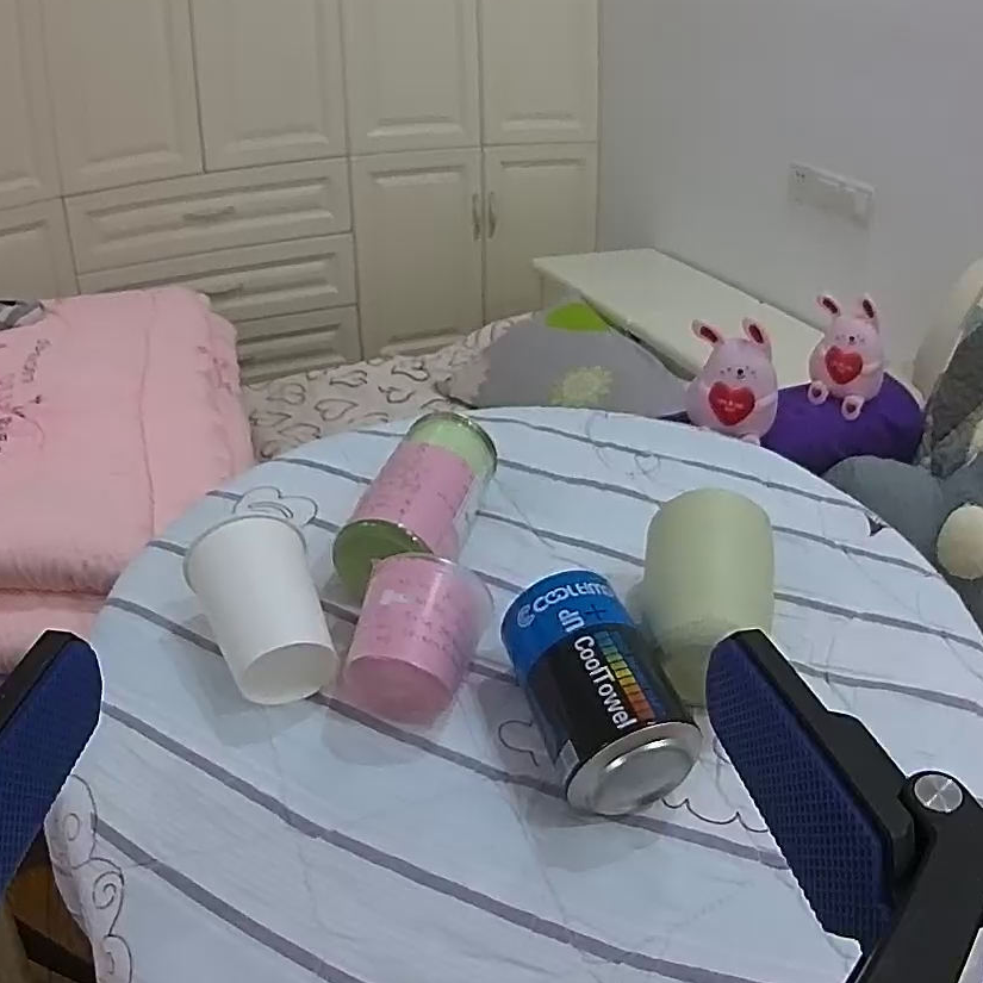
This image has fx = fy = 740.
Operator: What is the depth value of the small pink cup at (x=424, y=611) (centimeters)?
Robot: 34.6
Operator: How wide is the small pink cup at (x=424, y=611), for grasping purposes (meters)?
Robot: 0.059
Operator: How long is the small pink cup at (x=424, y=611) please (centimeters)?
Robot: 8.5
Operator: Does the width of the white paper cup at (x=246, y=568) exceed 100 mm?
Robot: No
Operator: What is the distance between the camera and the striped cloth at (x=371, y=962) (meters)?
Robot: 0.231
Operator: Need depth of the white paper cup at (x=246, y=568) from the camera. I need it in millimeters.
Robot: 368
